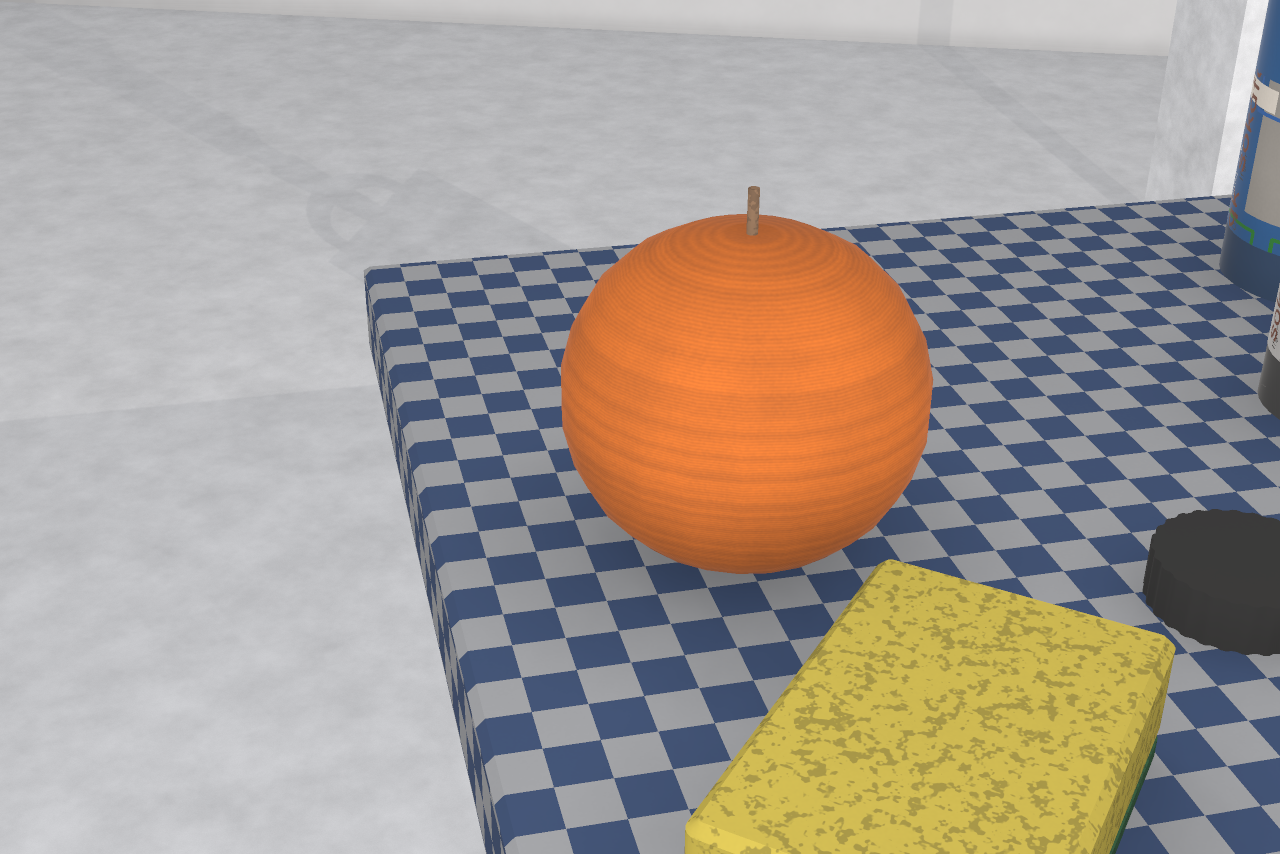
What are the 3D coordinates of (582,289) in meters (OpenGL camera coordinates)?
(-0.018, 0.043, -0.516)

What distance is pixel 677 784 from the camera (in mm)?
314

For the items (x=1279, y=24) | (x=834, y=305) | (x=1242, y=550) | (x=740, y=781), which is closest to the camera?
(x=740, y=781)

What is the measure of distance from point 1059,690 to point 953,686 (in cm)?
1.9

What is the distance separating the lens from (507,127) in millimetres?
2922

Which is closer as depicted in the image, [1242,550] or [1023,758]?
[1023,758]

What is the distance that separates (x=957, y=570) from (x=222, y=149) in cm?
259.7

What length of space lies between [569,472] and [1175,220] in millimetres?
268

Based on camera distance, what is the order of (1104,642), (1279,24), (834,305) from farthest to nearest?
(1279,24) > (834,305) > (1104,642)

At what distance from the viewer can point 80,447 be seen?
1.902 metres

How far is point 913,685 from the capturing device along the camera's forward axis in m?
0.295

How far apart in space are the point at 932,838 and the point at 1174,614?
12.2cm

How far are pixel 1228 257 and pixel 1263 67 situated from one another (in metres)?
0.061

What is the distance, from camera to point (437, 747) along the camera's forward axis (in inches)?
56.80

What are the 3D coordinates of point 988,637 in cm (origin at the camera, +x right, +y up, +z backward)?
(6.5, -3.9, -30.8)

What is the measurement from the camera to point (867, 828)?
263mm

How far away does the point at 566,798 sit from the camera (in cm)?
31.0

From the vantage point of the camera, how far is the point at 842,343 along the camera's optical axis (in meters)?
0.336

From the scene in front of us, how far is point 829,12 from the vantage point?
3.409 m

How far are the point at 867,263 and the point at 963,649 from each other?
9.3 centimetres

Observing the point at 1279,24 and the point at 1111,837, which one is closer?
the point at 1111,837

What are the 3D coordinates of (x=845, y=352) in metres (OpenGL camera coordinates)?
(0.042, 0.015, -0.336)

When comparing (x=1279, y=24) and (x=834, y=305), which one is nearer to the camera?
(x=834, y=305)
